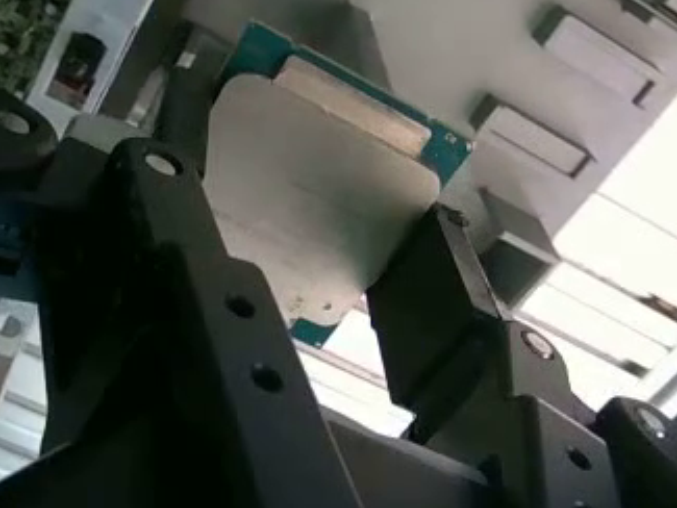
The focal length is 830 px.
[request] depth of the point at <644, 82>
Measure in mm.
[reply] 378
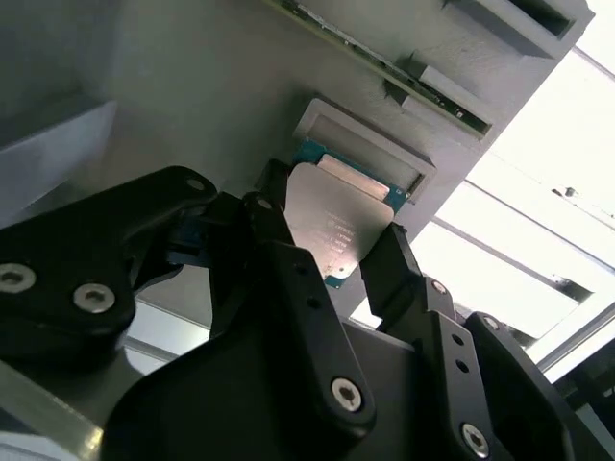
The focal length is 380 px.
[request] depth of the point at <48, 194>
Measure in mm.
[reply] 173
